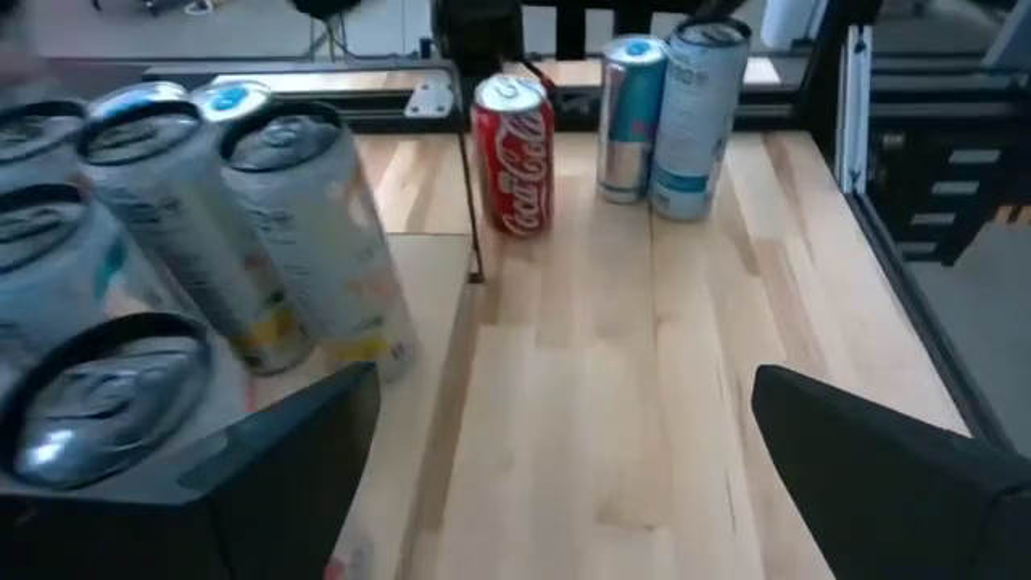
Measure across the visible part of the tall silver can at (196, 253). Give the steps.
True size ≈ 15.1 cm
Edges: (128, 110), (251, 369)
Size in pixels = sqrt((251 - 128)^2 + (369 - 110)^2) = 287 px
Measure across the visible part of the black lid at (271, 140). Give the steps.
True size ≈ 5.1 cm
Edges: (225, 162), (335, 112)
Size in pixels = sqrt((335 - 225)^2 + (162 - 112)^2) = 121 px
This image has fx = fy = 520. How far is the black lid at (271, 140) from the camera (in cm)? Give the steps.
Distance from the camera = focal length * true size / size in pixels = 520 * 5.1 / 121 = 21.9 cm
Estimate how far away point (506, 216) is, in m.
0.446
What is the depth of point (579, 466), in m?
0.322
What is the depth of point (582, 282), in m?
0.427
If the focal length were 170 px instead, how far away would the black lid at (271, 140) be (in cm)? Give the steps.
Distance from the camera = focal length * true size / size in pixels = 170 * 5.1 / 121 = 7.2 cm
